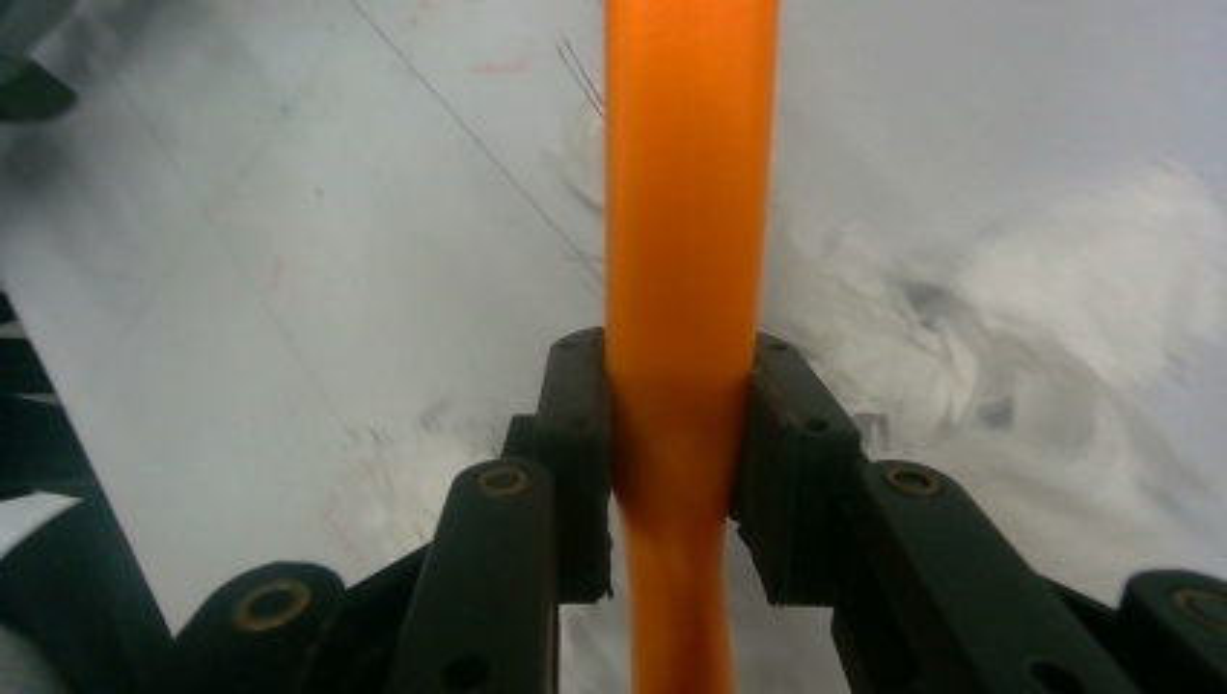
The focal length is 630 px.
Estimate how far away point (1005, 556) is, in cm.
5.9
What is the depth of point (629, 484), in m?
0.09
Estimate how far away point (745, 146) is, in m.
0.08
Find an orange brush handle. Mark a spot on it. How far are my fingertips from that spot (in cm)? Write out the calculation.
Where the fingertips would meet: pixel (662, 383), depth ≈ 11.2 cm
Orange brush handle: pixel (693, 47), depth ≈ 7.7 cm
Forward = object depth - fingertip depth = 7.7 - 11.2 = -3.5 cm
Right of the fingertips ≈ 0.1 cm
Down from the fingertips ≈ -4.3 cm
Total distance = √(forward² + right² + down²) = √((-3.5)² + 0.1² + (-4.3)²) = 5.5 cm
